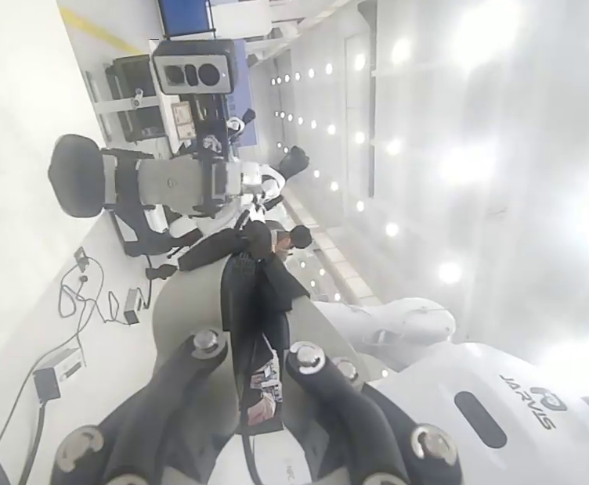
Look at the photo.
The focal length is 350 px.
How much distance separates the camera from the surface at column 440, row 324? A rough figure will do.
roughly 0.6 meters

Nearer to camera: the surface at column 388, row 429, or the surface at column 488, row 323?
the surface at column 388, row 429

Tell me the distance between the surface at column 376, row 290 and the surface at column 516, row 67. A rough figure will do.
roughly 3.4 meters

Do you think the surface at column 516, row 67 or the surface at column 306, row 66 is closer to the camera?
the surface at column 516, row 67

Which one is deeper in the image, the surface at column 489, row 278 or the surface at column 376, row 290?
the surface at column 376, row 290

